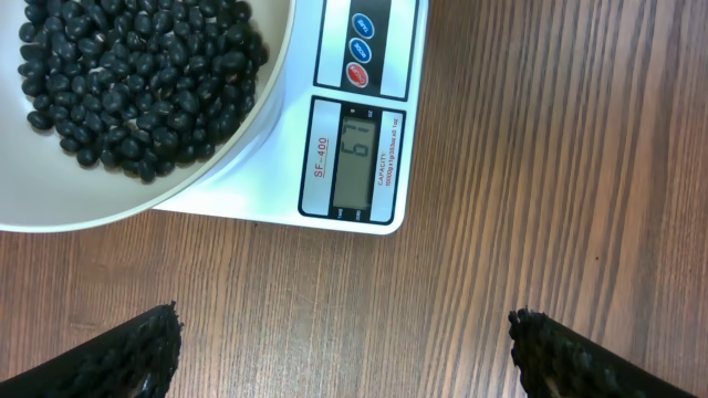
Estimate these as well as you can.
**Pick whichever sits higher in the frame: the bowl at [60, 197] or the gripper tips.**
the bowl at [60, 197]

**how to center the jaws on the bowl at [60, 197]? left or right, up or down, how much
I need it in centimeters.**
left 12.3, up 0.8

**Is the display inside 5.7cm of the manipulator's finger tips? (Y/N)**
N

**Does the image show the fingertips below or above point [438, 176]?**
below

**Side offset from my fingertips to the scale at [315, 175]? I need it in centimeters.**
left 2.1

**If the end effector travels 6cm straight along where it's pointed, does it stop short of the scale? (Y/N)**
Y

